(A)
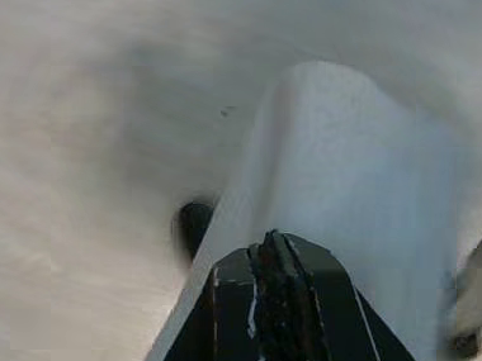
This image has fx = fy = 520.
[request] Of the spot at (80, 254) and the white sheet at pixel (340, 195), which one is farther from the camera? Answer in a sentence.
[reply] Of the white sheet at pixel (340, 195) and the spot at (80, 254), the one farther from the camera is the spot at (80, 254).
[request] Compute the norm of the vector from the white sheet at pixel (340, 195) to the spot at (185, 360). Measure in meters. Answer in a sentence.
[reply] The white sheet at pixel (340, 195) and the spot at (185, 360) sit about 0.063 meters from each other.
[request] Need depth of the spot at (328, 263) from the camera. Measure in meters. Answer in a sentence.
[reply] The photo places the spot at (328, 263) at a depth of 0.082 meters.
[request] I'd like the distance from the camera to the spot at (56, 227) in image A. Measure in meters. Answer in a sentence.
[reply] The spot at (56, 227) in image A is at a depth of 0.563 meters.
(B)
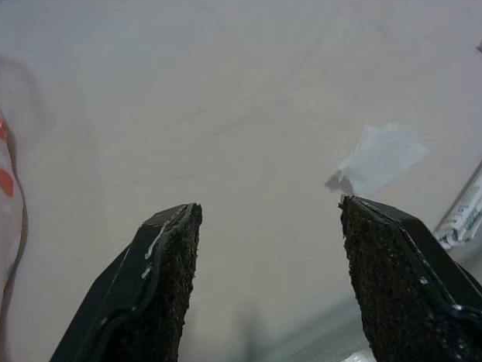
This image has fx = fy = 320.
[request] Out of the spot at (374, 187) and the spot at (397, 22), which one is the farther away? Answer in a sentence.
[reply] Of the spot at (374, 187) and the spot at (397, 22), the more distant from the viewpoint is the spot at (397, 22).
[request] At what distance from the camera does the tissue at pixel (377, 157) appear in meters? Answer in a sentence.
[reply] The distance between the lens and the tissue at pixel (377, 157) is 0.343 meters.
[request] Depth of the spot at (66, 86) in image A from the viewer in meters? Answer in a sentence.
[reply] The estimated depth of the spot at (66, 86) in image A from the camera is 0.591 meters.
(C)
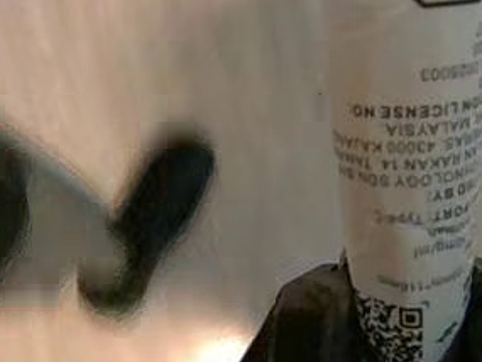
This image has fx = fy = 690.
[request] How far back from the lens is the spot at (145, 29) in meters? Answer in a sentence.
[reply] Relative to the camera, the spot at (145, 29) sits at a depth of 0.657 meters.
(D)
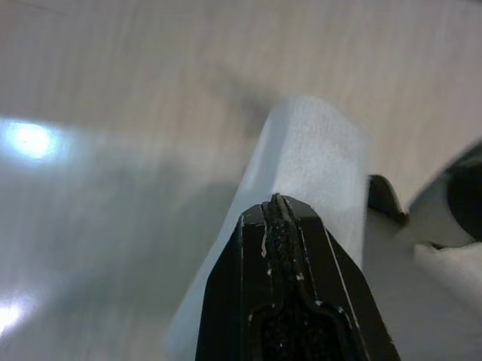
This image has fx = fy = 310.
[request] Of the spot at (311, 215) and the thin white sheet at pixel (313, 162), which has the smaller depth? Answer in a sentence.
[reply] Weighing the spot at (311, 215) against the thin white sheet at pixel (313, 162) for camera distance, the nearer is the spot at (311, 215).
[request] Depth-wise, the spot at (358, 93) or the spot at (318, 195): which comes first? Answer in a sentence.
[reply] In this photo, of the spot at (358, 93) and the spot at (318, 195), the one closer to the camera is the spot at (318, 195).
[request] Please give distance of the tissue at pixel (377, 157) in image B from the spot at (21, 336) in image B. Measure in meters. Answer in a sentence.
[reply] The 3D distance between the tissue at pixel (377, 157) in image B and the spot at (21, 336) in image B comes to 0.394 meters.
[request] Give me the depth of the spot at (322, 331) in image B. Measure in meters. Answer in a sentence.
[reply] From where the picture was taken, the spot at (322, 331) in image B is about 0.286 meters away.
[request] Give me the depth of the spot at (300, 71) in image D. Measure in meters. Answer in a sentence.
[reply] Measured from the camera, the spot at (300, 71) in image D is 0.619 meters away.
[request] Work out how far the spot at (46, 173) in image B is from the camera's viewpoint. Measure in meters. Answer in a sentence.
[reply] Along the camera's viewing axis, the spot at (46, 173) in image B is 0.405 meters out.
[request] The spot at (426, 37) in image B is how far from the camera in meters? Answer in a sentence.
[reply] From the lens, the spot at (426, 37) in image B is about 0.437 meters away.
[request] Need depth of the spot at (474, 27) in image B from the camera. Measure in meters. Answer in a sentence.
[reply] In camera coordinates, the spot at (474, 27) in image B has a depth of 0.432 meters.
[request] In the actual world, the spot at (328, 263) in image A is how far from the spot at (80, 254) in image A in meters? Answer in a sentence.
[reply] The vector from the spot at (328, 263) in image A to the spot at (80, 254) in image A has a length of 0.521 meters.
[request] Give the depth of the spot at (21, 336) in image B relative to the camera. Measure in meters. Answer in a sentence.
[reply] The range from the camera to the spot at (21, 336) in image B is 0.293 meters.
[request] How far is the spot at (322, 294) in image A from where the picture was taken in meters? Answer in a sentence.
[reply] The scene depth at the spot at (322, 294) in image A is 0.074 meters.
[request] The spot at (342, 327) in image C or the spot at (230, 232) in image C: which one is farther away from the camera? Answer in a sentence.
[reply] Out of the spot at (342, 327) in image C and the spot at (230, 232) in image C, the one further from the camera is the spot at (230, 232) in image C.
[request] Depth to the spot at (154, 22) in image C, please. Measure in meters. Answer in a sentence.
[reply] The distance from the camera to the spot at (154, 22) in image C is 0.656 meters.
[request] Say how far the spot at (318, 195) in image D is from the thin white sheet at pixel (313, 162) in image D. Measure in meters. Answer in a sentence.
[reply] From the spot at (318, 195) in image D to the thin white sheet at pixel (313, 162) in image D it is 0.014 meters.
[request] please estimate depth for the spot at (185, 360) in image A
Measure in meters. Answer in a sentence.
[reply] The spot at (185, 360) in image A appears at a camera distance of 0.068 meters.
